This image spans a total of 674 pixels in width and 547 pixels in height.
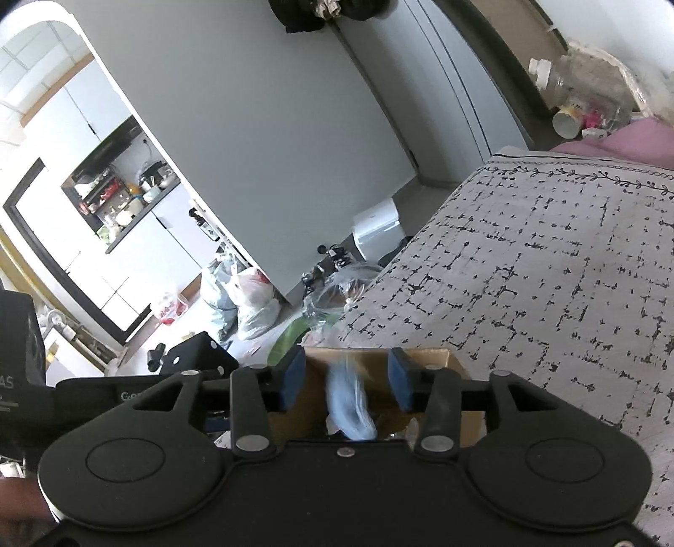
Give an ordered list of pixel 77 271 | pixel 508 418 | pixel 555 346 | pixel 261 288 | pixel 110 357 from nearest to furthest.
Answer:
pixel 508 418 → pixel 555 346 → pixel 261 288 → pixel 77 271 → pixel 110 357

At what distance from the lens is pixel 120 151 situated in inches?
77.95

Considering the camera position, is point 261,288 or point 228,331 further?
point 228,331

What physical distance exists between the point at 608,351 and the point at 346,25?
1.457 m

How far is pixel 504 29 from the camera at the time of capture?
0.435 metres

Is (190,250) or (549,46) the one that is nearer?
(549,46)

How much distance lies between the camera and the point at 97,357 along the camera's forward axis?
6.929ft

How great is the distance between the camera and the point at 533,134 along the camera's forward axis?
1.606ft

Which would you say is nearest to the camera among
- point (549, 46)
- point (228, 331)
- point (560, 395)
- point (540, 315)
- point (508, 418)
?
point (508, 418)

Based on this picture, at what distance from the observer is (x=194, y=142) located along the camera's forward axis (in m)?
1.004

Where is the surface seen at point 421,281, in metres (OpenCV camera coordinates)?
(0.093, 0.006, 0.382)

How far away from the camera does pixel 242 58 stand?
3.185 feet

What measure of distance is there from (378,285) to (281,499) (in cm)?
38.4

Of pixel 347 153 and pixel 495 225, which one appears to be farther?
pixel 347 153

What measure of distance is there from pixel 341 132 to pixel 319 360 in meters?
1.235

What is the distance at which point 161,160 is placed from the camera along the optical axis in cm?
215.0

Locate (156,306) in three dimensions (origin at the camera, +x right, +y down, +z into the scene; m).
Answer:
(-1.392, 0.218, 2.014)

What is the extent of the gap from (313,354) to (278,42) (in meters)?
1.296

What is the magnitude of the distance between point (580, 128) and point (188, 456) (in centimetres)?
72.1

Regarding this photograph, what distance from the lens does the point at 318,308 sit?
3.625 feet

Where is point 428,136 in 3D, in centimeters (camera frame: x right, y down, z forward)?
(37.2, -63.5, 129.0)

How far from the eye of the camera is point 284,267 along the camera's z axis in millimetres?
1343
